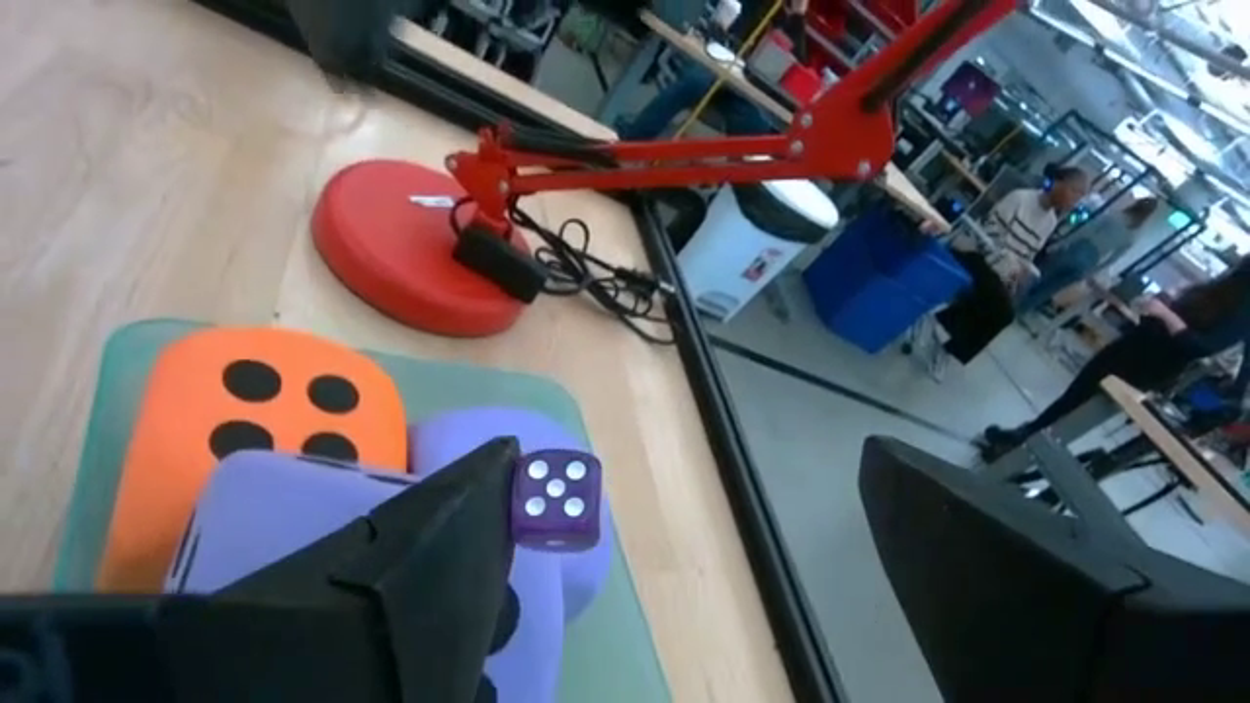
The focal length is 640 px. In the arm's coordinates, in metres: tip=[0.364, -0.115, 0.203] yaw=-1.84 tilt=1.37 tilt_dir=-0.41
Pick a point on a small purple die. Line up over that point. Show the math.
Small purple die: pixel (561, 496)
Spot straight below the gripper: (527, 632)
Offset right in the image ≈ -0.018 m, ignoring height (the point only appears right of the landing spot because of the viewpoint)
Offset up in the image ≈ -0.009 m, ignoring height (the point only appears above the landing spot because of the viewpoint)
Image right, in the arm's axes = (cos(yaw), sin(yaw)) = (cos(-1.84), sin(-1.84)) = (-0.266, -0.964)
Image up, in the arm's axes = (-sin(yaw), cos(yaw)) = (0.964, -0.266)
Move = offset right × image right + offset up × image up = -0.018 × (-0.266, -0.964) + (-0.009) × (0.964, -0.266) = (-0.004, 0.020) m
Goal = tip + move = (0.364, -0.115) + (-0.004, 0.020) = (0.360, -0.095) m
Distance to move = √((-0.004)² + 0.020²) = 0.02040 m
Lined up to begin with (within 0.02 m)? 0.02040 ≥ 0.02, so no
